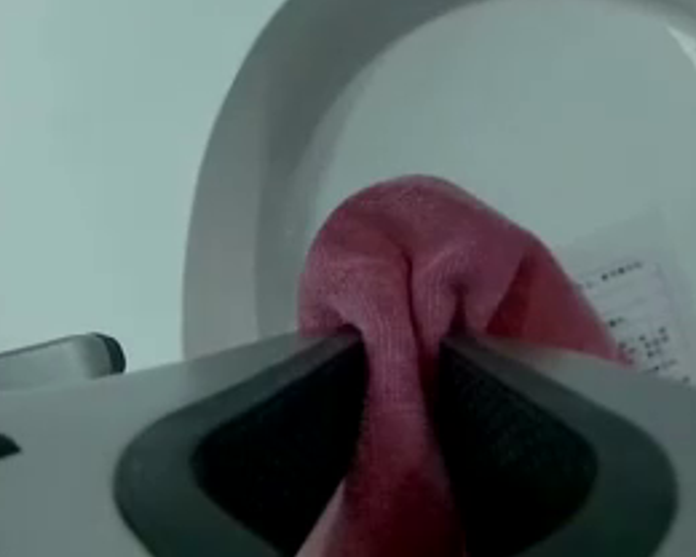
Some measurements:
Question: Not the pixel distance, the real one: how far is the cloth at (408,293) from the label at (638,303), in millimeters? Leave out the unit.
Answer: 130

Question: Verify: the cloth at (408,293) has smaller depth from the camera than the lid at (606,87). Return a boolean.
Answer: true

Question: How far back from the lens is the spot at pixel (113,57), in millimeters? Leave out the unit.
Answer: 337

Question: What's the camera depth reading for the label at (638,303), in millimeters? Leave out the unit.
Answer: 168

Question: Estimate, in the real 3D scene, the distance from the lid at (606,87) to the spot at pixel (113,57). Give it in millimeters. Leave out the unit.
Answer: 426

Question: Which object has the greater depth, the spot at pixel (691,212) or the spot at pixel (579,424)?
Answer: spot at pixel (691,212)

